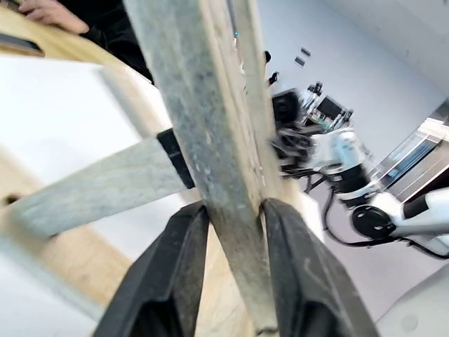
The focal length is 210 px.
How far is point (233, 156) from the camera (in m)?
0.08
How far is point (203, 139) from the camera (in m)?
0.08
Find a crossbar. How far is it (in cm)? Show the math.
Position in the image: (98, 186)
Opposite edges: (86, 167), (103, 217)
Size in pixels = sqrt((103 - 86)^2 + (217 - 167)^2) = 53 px
Real size ≈ 3.0 cm
Distance = focal length * real size / size in pixels = 210 * 3.0 / 53 = 11.9 cm
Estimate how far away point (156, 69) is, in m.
0.07
